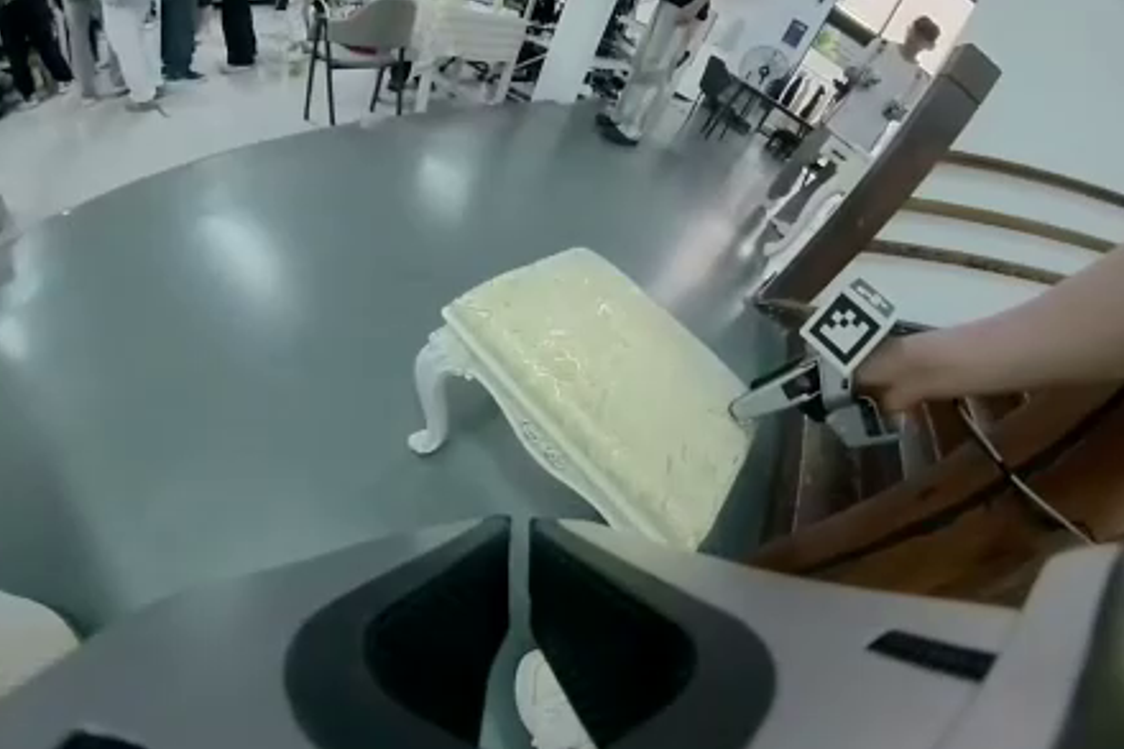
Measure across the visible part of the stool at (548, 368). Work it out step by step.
Actual span ≈ 38.0 cm
Edges: (439, 327), (750, 444)
Apparent span = √((750 - 439)² + (444 - 327)²) = 332 px
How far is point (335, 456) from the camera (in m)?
0.636
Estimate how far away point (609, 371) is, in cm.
40.7
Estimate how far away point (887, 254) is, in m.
1.157
